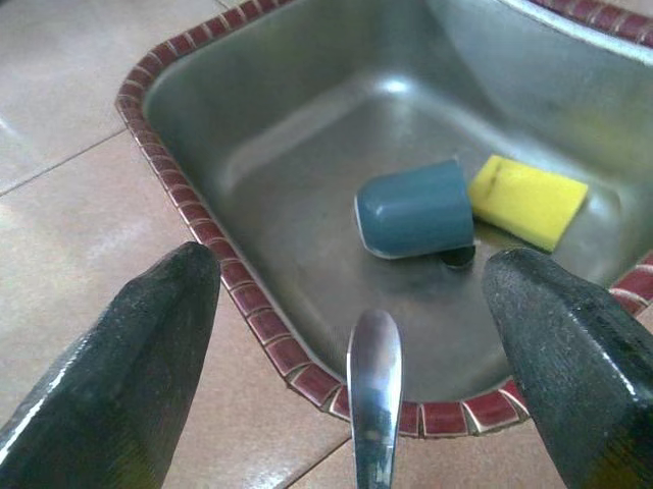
Comparing the spot at x=88, y=260 and the spot at x=210, y=257, the more distant object is the spot at x=88, y=260.
The spot at x=470, y=239 has a depth from the camera of 33.9 cm.
The spot at x=547, y=229 and the spot at x=88, y=260 sit about 35.2 cm from each other.
The distance from the camera to the spot at x=468, y=421 comes out to 16.0 cm.
The distance from the camera to the spot at x=178, y=35 comes out to 38.1 cm.
Relative to the camera, the spot at x=547, y=229 sits at a depth of 35.3 cm.
In camera coordinates, the spot at x=590, y=166 has a depth of 36.3 cm.
